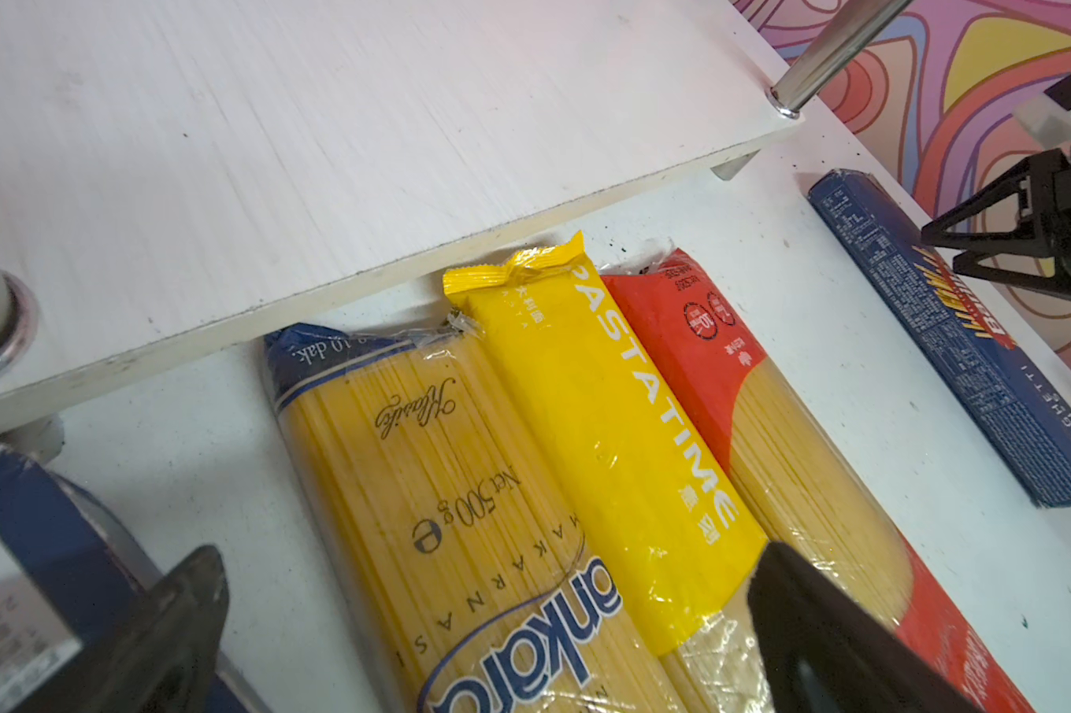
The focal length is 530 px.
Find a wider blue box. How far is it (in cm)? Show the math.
Pixel: (1029, 423)
Endpoints: (929, 359), (990, 312)
Size in the image = √((990 − 929)² + (359 − 312)²) = 77 px
Actual size ≈ 5.8 cm
Depth = focal length × actual size ÷ size in the image = 530 × 5.8 ÷ 77 = 39.9 cm
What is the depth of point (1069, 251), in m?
0.35
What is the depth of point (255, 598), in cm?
16.0
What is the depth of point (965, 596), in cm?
30.2
